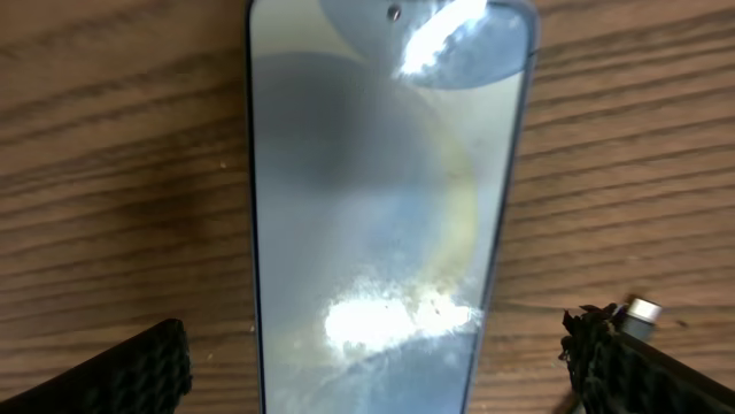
The depth of the surface at <35, 320> is 12.5 cm.
Of the surface at <276, 374> and the surface at <136, 54>, the lower depth value goes to the surface at <136, 54>.
Out of the surface at <620, 261> and the surface at <482, 133>, closest to the camera is the surface at <482, 133>.
Taking depth into account, the surface at <276, 374> and the surface at <149, 177> are 7.7 cm apart.
